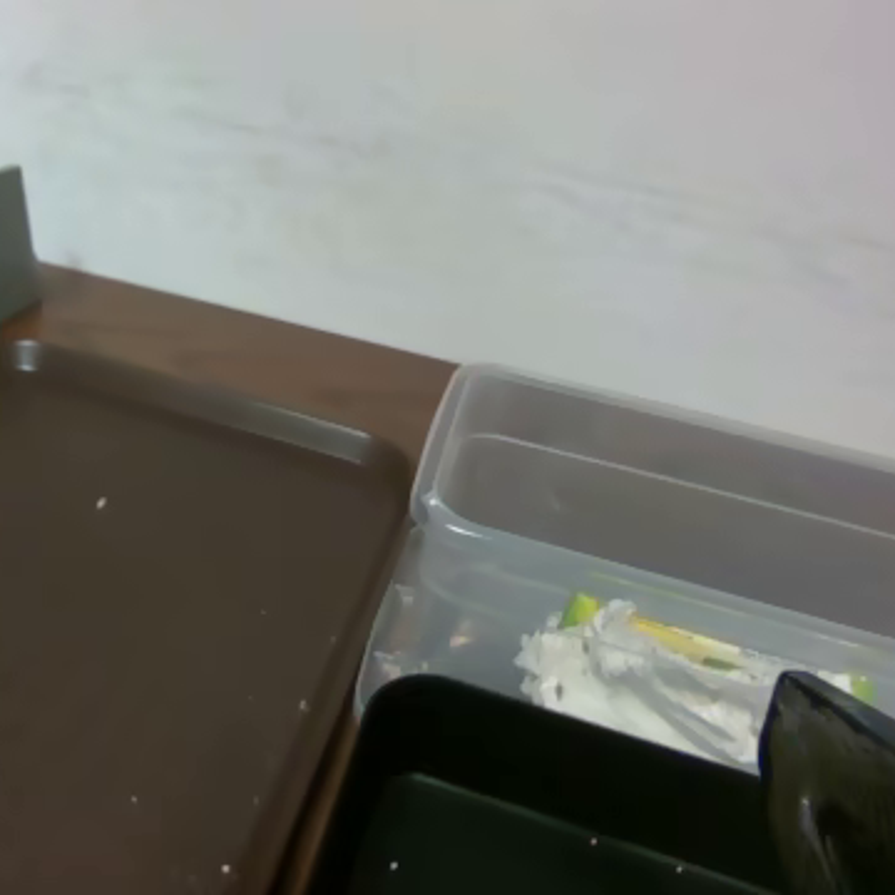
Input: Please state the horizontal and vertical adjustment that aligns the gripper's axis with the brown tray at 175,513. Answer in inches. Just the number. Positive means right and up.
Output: -4, -5
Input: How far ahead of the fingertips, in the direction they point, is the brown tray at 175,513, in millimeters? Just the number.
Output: 275
